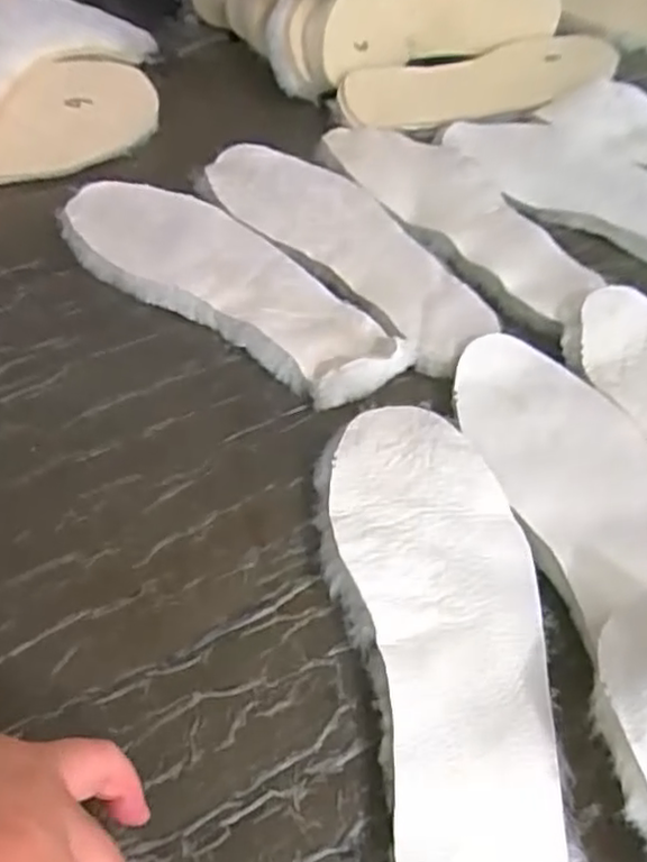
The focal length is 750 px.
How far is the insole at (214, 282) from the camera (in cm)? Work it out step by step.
Endpoints: (76, 193), (391, 379)
Physical span ≈ 24.7 cm
Span in the image = √((391 - 76)² + (379 - 193)²) = 366 px
Depth = focal length × physical span / span in the image = 750 × 24.7 / 366 = 50.6 cm
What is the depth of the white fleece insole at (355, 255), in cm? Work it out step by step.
Endpoints: (232, 147), (467, 344)
Physical span ≈ 21.8 cm
Span in the image = √((467 - 232)² + (344 - 147)²) = 307 px
Depth = focal length × physical span / span in the image = 750 × 21.8 / 307 = 53.3 cm
